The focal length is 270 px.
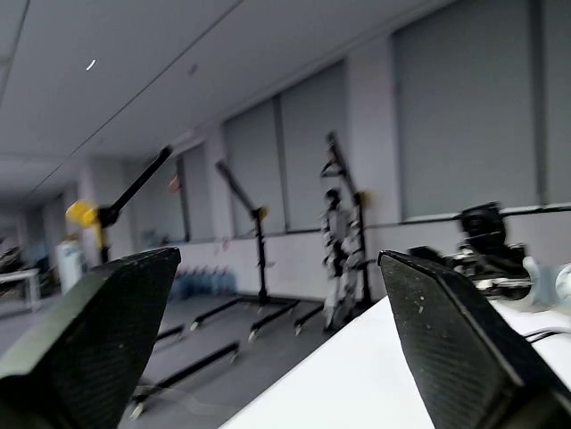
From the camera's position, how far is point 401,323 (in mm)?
81

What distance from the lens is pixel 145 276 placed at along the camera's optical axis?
0.244 ft

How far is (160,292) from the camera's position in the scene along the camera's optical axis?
0.08m

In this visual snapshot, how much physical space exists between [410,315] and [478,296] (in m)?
0.02

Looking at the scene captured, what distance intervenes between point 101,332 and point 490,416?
0.08m

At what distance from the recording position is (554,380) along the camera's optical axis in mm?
44

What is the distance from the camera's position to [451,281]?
0.07 metres

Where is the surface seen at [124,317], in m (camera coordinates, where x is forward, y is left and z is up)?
(0.065, 0.039, -0.020)

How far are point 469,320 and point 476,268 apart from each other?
34.1cm

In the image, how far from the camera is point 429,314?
0.07 m

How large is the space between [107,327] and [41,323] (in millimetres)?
12

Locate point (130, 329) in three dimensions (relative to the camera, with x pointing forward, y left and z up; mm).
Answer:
(68, 38, -24)

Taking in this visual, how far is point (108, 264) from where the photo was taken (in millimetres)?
71

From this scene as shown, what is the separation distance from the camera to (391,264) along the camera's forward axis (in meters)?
0.09

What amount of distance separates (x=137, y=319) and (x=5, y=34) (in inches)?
114.69

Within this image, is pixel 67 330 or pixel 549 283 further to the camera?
pixel 549 283

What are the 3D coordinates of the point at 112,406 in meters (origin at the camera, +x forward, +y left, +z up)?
(0.061, 0.039, -0.038)

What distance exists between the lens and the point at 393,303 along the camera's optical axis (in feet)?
0.28

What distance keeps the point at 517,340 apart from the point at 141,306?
8.5cm

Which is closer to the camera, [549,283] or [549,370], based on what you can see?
[549,370]
